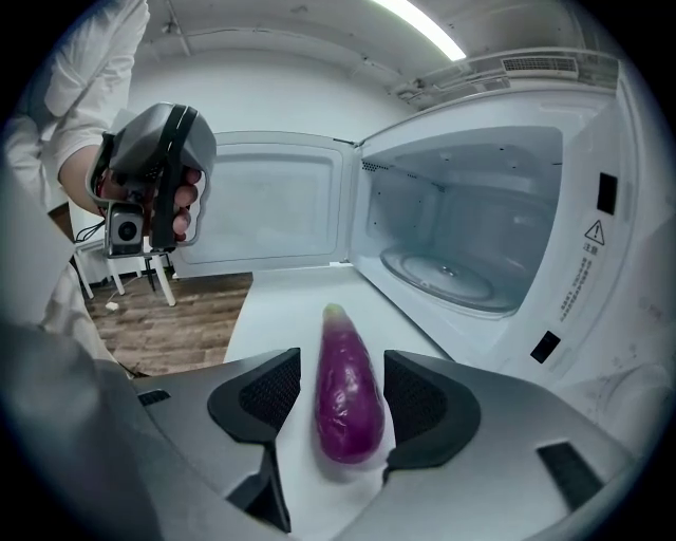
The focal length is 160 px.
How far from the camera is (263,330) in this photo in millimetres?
177

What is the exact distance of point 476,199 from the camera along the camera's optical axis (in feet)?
0.948

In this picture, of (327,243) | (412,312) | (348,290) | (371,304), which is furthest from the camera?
(327,243)

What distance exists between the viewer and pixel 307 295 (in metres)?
0.252

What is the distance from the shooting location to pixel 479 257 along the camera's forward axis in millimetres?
307

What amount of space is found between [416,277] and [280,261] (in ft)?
0.796

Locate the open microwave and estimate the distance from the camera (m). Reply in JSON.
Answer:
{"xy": [475, 231], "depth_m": 0.309}

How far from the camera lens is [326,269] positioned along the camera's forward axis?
1.108 feet

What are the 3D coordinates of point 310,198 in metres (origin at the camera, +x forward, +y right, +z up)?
(0.273, -0.053, 0.134)

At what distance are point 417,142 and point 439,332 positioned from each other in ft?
0.712

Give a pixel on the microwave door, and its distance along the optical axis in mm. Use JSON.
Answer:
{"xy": [269, 205], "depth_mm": 254}

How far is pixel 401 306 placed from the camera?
8.20 inches

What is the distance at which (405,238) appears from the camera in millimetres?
394

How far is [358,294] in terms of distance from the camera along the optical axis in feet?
0.876

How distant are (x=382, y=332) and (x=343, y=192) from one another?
249 mm

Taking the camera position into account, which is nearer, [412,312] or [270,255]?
[412,312]

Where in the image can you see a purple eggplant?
(345, 396)

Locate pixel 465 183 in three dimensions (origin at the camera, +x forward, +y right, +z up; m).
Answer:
(0.285, 0.292, 0.206)

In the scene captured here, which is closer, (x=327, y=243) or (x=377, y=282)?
(x=377, y=282)

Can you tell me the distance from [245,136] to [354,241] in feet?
0.900
